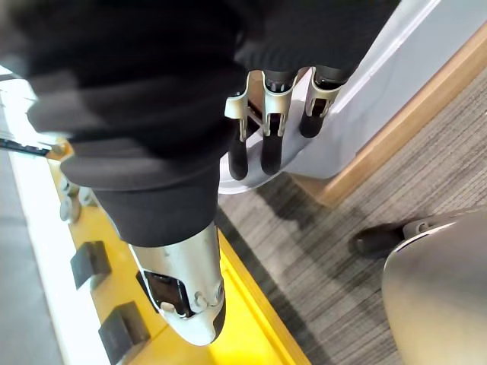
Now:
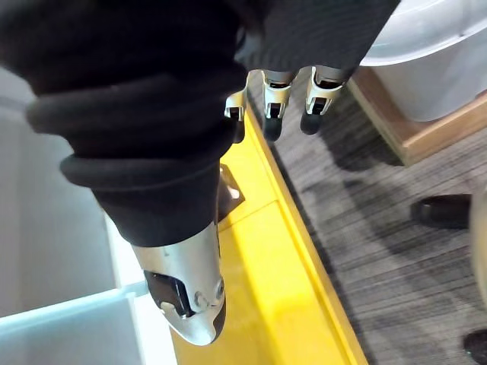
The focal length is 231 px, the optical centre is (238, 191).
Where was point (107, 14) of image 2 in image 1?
on the gripper
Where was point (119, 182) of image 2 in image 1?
on the gripper
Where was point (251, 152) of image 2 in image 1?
hidden
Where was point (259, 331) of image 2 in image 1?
out of view
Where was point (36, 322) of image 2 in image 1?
out of view
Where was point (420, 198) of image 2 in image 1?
[353, 233]
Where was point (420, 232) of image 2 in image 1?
[363, 265]
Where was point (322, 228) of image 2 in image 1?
[281, 280]
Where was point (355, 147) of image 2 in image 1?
[289, 198]
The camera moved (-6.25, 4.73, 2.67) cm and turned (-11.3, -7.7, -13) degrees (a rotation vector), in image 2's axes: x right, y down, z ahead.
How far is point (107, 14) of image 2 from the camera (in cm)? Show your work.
Match in image 1: it moves with the camera, so can't triangulate
Depth ≈ 3.5 cm
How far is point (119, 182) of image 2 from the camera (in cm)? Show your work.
Match in image 1: it moves with the camera, so can't triangulate
Depth ≈ 4.9 cm
